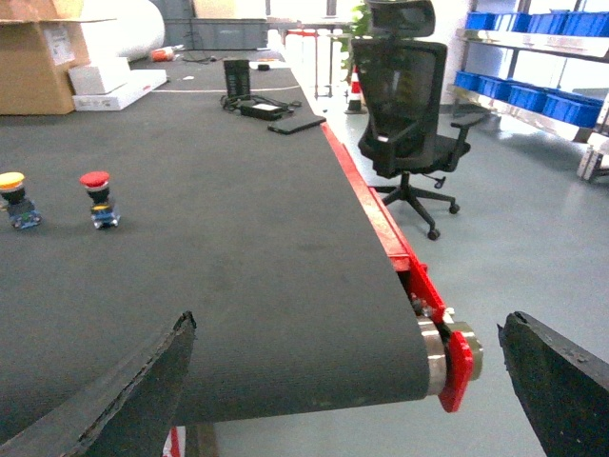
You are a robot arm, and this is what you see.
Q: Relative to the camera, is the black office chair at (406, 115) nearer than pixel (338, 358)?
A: no
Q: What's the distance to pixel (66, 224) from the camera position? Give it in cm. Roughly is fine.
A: 58
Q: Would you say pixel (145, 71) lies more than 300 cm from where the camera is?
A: no
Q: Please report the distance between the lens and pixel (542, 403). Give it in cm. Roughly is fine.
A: 8
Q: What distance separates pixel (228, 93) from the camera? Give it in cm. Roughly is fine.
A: 134
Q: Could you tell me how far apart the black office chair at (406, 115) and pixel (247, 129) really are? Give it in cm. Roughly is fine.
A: 108
